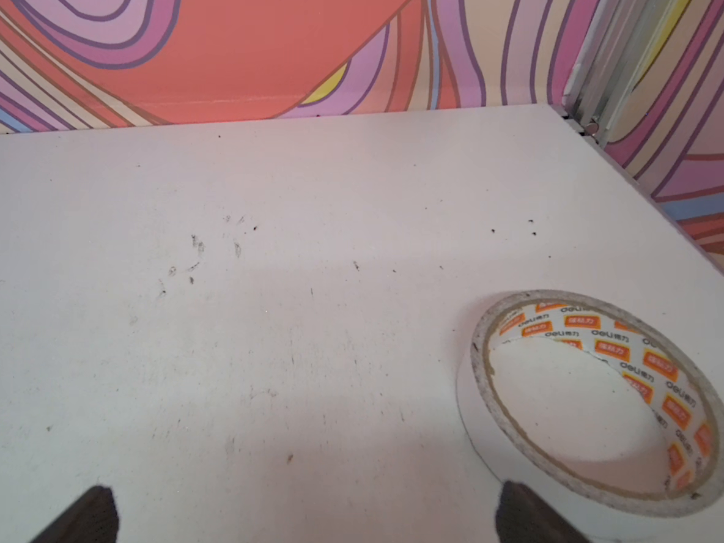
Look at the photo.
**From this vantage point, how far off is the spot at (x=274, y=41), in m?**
Around 0.357m

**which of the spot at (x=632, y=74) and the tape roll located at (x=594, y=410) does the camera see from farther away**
The spot at (x=632, y=74)

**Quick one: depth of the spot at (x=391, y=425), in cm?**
Around 18.3cm

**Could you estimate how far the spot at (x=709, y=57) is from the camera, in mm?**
Around 336mm

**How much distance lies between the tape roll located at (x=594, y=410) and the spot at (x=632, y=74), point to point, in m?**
Around 0.324m

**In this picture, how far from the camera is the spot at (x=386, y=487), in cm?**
Around 16.6cm

